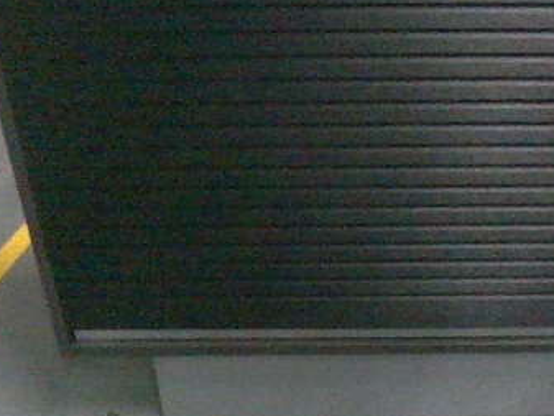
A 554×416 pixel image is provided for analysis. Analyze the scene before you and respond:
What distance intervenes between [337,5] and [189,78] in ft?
0.524

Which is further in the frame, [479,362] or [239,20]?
[479,362]

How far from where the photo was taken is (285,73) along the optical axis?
2.221 feet

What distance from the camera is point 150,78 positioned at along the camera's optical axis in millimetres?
688

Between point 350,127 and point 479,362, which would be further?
point 479,362

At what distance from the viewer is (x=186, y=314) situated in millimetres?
783

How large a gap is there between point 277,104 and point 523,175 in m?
0.268

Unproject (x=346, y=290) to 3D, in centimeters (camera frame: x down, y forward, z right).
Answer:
(9.5, 75.7, 8.0)

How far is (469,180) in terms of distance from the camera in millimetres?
698

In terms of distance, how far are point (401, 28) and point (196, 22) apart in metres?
0.196

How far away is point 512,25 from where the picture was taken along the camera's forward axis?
64.2cm

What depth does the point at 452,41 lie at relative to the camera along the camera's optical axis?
2.140 ft

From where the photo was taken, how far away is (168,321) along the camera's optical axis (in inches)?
30.84

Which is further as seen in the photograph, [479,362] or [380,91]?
[479,362]

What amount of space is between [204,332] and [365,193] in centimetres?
26.3

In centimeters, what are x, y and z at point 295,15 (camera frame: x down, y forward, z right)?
(-18.1, 65.7, 1.9)

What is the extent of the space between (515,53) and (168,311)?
1.540 feet

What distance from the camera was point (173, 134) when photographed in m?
0.707

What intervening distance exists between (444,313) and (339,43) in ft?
1.070

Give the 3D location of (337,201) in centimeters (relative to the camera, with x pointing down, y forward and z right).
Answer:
(-0.6, 71.9, 6.6)

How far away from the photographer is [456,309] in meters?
0.755
